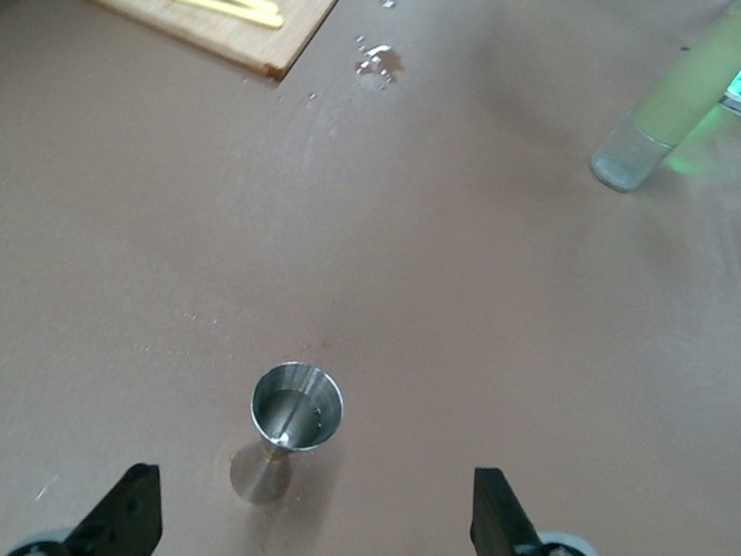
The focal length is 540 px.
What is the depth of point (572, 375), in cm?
49.1
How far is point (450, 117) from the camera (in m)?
0.68
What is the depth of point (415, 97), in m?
0.68
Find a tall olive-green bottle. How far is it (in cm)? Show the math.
Pixel: (682, 94)
Edges: (662, 79), (704, 117)
Size in pixels = √((704 - 662)² + (117 - 79)²) = 57 px
Real size ≈ 6.4 cm
Distance = focal length · real size / size in pixels = 540 · 6.4 / 57 = 60.6 cm
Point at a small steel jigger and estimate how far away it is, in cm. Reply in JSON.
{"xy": [296, 409], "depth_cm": 28.6}
